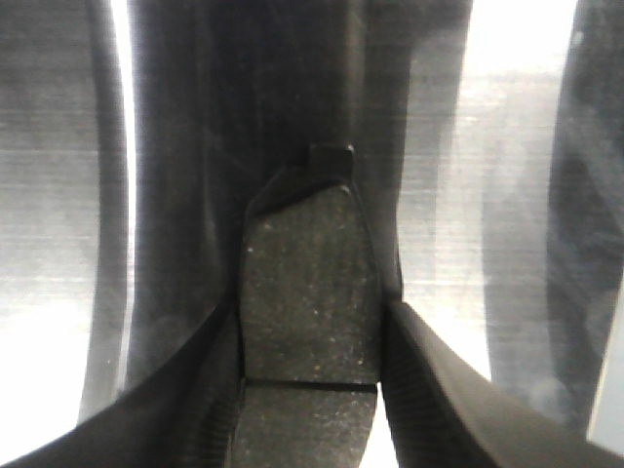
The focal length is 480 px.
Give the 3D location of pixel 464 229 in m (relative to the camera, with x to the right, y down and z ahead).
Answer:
(0.039, 0.003, 0.124)

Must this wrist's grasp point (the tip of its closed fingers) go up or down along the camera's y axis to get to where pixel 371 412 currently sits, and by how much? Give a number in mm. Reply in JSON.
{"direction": "down", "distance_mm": 19}

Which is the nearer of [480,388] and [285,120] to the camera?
[480,388]

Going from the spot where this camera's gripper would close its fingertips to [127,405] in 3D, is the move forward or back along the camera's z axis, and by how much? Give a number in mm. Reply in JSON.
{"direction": "back", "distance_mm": 44}

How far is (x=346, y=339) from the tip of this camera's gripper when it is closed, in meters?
0.010

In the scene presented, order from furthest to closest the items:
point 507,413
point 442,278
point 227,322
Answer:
1. point 442,278
2. point 227,322
3. point 507,413

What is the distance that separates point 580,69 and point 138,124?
0.104 m

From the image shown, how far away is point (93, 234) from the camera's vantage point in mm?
124

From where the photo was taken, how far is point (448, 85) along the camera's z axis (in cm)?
11.2

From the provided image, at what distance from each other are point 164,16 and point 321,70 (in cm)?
3.7

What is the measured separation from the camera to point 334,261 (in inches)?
4.68

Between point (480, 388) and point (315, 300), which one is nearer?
point (480, 388)

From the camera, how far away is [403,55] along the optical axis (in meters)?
0.110

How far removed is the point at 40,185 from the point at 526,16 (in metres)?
0.120

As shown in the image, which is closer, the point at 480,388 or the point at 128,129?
the point at 480,388

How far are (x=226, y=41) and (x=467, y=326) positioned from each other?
0.316 feet

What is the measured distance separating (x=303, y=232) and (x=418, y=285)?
0.040 m

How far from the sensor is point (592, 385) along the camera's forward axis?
0.142 m

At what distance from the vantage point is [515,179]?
120 millimetres

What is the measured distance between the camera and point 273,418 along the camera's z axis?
12.6 cm

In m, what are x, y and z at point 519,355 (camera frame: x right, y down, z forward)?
(0.059, 0.038, 0.138)

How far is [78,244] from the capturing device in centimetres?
12.4

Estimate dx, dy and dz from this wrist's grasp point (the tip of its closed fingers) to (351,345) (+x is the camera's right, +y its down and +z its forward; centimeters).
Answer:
(1.0, 0.3, 0.5)

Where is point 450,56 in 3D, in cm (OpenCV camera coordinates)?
(3.2, -3.7, 11.0)

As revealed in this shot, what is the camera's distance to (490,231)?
0.407ft

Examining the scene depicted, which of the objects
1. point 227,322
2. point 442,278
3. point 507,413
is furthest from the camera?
point 442,278

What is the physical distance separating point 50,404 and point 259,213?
8.9 centimetres
